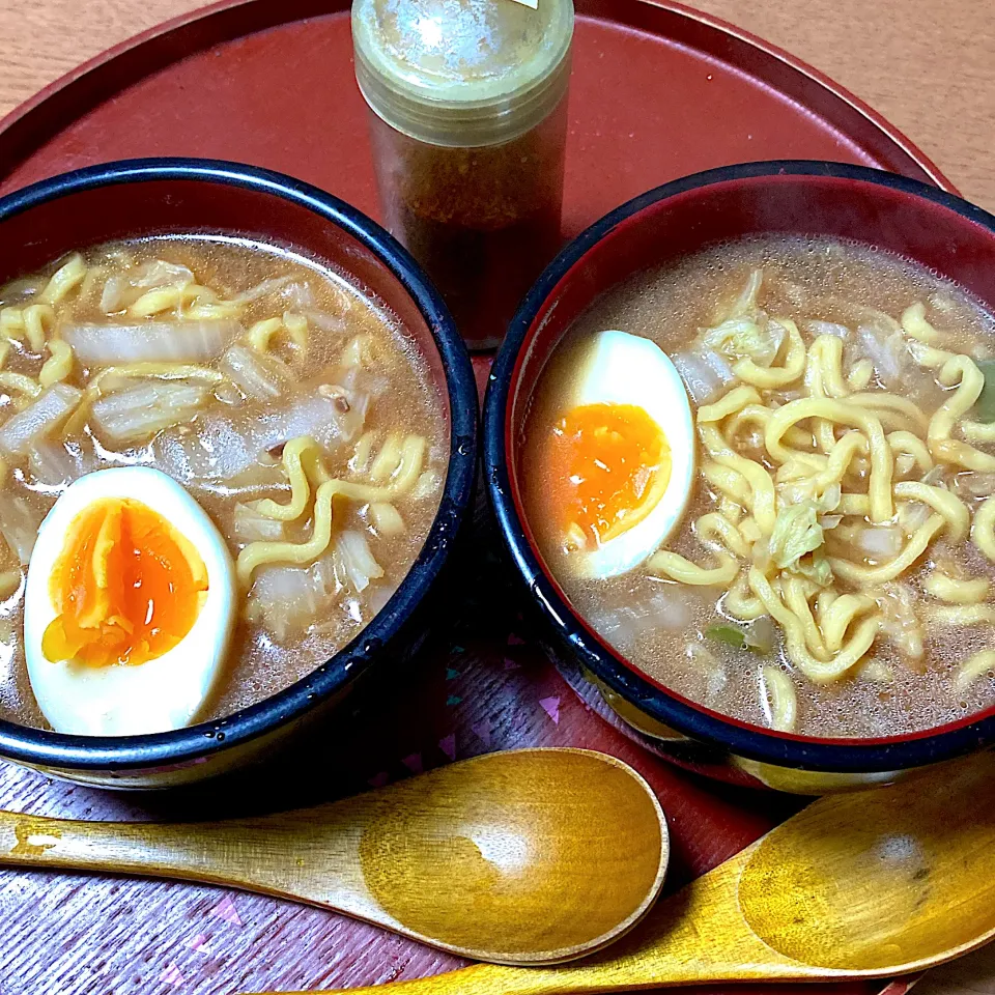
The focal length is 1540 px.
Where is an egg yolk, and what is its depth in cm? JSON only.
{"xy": [122, 587], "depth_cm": 30.8}
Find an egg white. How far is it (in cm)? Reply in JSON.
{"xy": [148, 680], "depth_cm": 30.2}
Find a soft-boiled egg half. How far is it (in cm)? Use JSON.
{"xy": [125, 605], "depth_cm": 30.8}
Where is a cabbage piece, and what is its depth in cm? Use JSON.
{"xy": [257, 437], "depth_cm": 32.7}
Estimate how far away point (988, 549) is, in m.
0.318
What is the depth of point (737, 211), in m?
0.335
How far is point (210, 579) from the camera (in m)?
0.307
